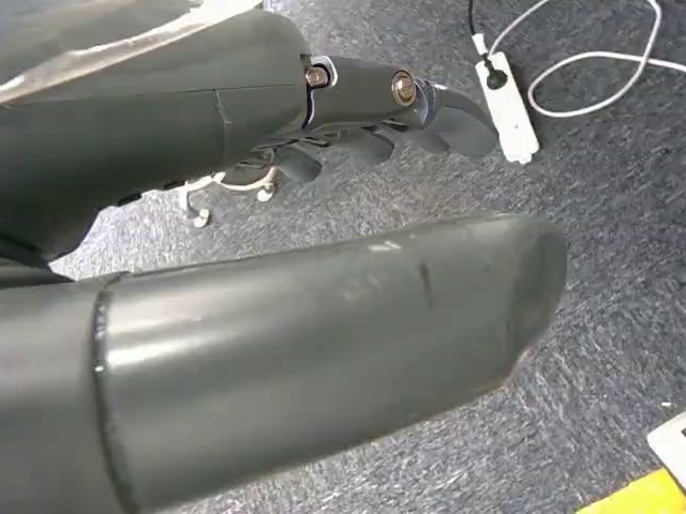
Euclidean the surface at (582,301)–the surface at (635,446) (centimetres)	18.6
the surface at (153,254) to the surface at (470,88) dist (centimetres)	85.0
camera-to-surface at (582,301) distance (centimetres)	60.3
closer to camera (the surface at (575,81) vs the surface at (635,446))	surface at (635,446)
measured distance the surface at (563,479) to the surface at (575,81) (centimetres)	61.8
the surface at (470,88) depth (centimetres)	87.0
